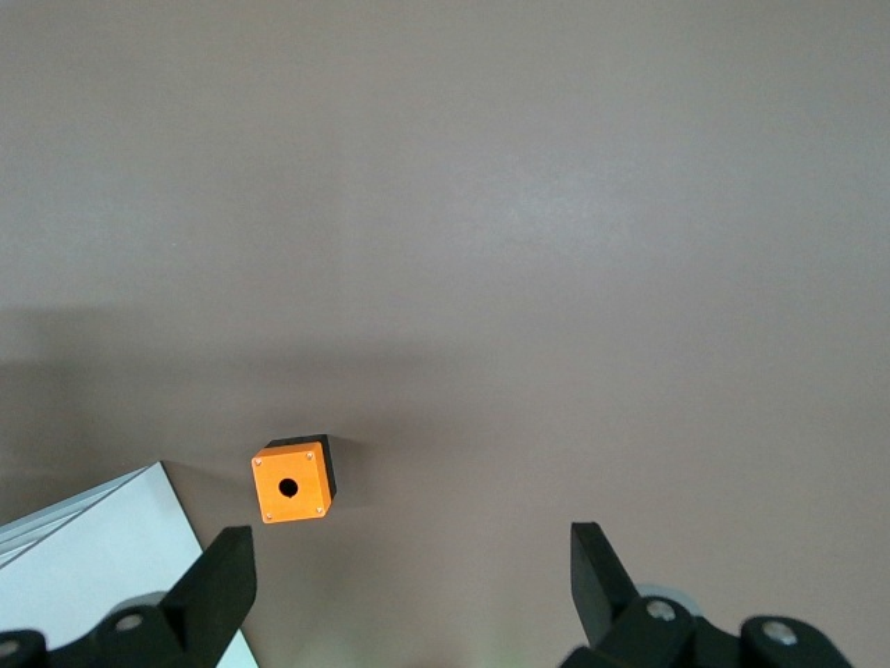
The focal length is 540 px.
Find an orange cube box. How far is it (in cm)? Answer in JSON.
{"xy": [292, 469], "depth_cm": 59.0}
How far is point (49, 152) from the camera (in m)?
0.61
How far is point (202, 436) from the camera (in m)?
0.65
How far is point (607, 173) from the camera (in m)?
0.60
